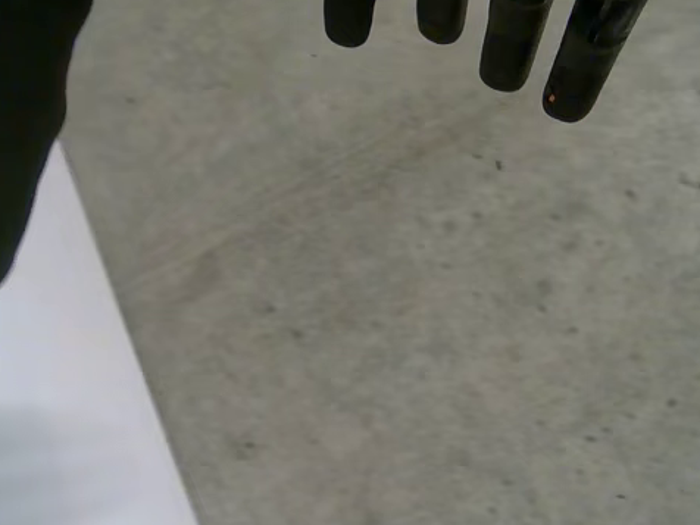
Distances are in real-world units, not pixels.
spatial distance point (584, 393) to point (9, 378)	47.3 centimeters
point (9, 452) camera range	37.2 centimeters
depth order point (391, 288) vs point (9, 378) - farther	point (391, 288)
